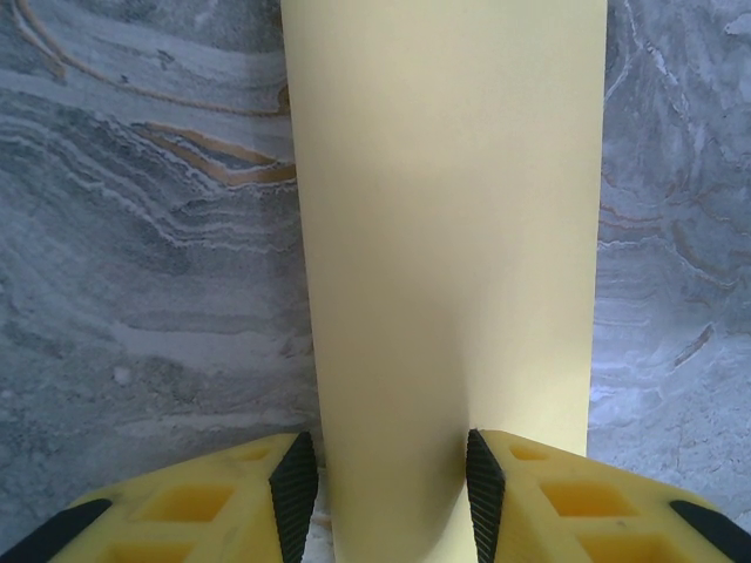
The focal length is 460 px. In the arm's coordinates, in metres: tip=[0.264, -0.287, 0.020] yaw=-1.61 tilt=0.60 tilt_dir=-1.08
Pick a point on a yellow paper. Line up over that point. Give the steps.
Yellow paper: pixel (447, 117)
Where the gripper would land: (386, 454)
Offset right in the picture ≈ 0.013 m
Offset up in the picture ≈ 0.067 m
Picture right, in the arm's axes = (cos(yaw), sin(yaw)) = (cos(-1.61), sin(-1.61)) = (-0.039, -0.999)
Picture up, in the arm's axes = (-sin(yaw), cos(yaw)) = (0.999, -0.039)
Move = offset right × picture right + offset up × picture up = 0.013 × (-0.039, -0.999) + 0.067 × (0.999, -0.039) = (0.066, -0.016) m
Goal = tip + move = (0.264, -0.287) + (0.066, -0.016) = (0.330, -0.303) m
Length of the move = √(0.066² + (-0.016)²) = 0.068 m
Already lined up (within 0.02 m)? 0.068 ≥ 0.02, so no
